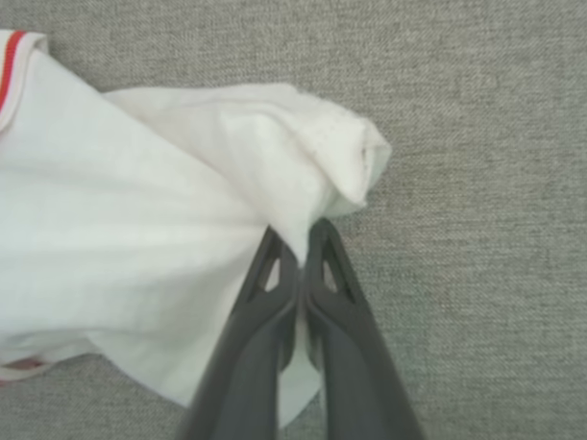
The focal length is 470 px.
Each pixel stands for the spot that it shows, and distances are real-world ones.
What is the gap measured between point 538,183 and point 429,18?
54 mm

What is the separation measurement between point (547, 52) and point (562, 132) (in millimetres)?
22

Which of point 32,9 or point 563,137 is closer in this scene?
point 563,137

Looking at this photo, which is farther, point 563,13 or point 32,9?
point 32,9

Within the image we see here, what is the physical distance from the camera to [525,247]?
126 millimetres

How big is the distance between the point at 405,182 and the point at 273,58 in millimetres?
52

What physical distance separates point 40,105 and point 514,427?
158 mm

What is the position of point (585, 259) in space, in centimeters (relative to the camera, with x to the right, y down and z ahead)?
(7.6, 1.0, 12.5)

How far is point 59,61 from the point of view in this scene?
5.62 inches

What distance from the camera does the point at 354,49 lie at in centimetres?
13.1

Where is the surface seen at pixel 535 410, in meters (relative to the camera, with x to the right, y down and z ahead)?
(0.063, 0.050, 0.127)

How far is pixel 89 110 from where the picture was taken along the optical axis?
129mm

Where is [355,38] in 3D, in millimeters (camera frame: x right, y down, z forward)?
(18, -52, 131)

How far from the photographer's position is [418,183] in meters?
0.129

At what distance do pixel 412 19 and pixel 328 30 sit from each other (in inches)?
0.94

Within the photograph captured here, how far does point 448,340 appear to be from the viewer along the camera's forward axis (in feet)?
0.425

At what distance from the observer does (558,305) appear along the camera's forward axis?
0.126 metres

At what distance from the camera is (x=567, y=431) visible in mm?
126

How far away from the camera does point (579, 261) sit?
0.410 ft
